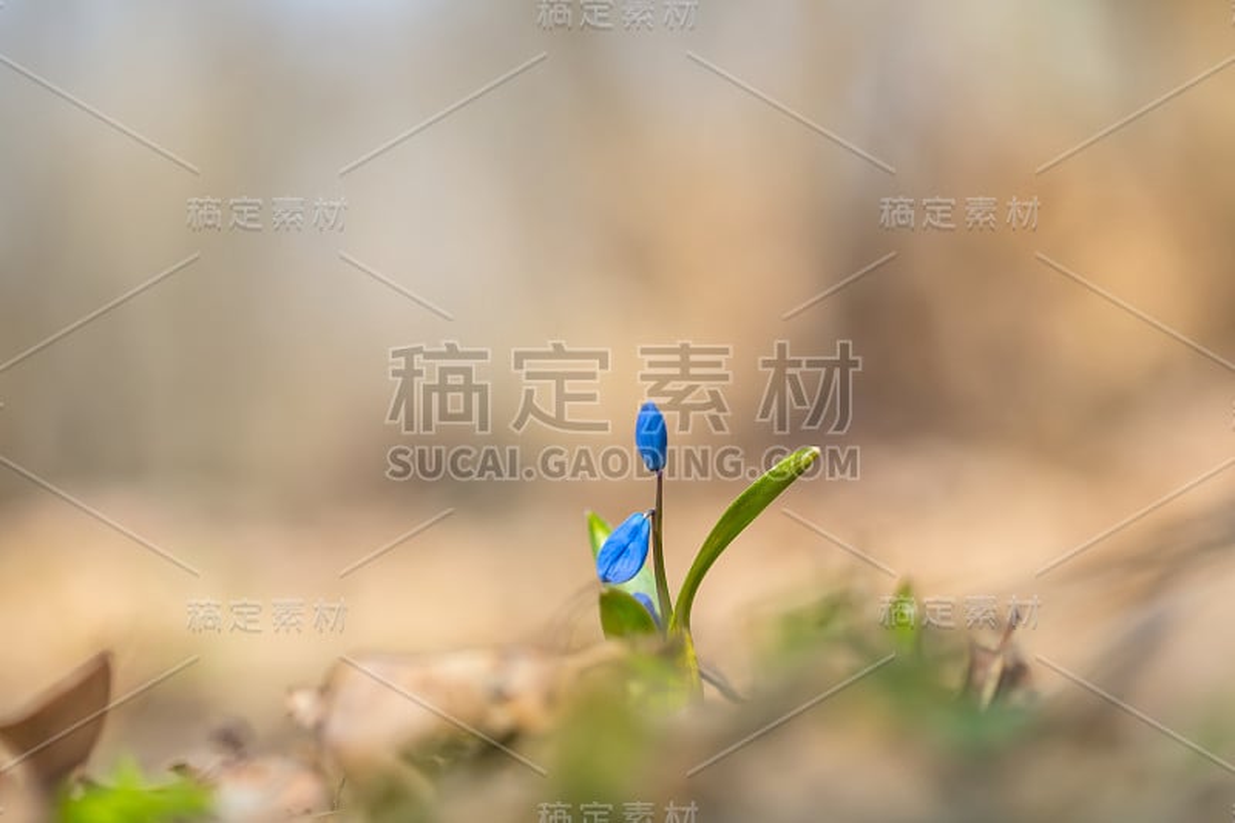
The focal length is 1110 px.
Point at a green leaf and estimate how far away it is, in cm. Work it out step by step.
Pixel: (738, 524)
Endpoints: (670, 632), (808, 447)
Size in pixels = √((808 - 670)² + (632 - 447)²) = 231 px
Physical size ≈ 4.2 cm
Depth = focal length · physical size / size in pixels = 1110 · 4.2 / 231 = 20.2 cm
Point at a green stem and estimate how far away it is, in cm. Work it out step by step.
Pixel: (659, 552)
Endpoints: (656, 473), (666, 627)
Size in pixels = √((666 - 656)² + (627 - 473)²) = 154 px
Physical size ≈ 2.9 cm
Depth = focal length · physical size / size in pixels = 1110 · 2.9 / 154 = 20.9 cm
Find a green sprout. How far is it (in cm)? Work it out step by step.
Pixel: (646, 544)
Endpoints: (612, 636), (803, 448)
Size in pixels = √((803 - 612)² + (636 - 448)²) = 268 px
Physical size ≈ 4.9 cm
Depth = focal length · physical size / size in pixels = 1110 · 4.9 / 268 = 20.3 cm
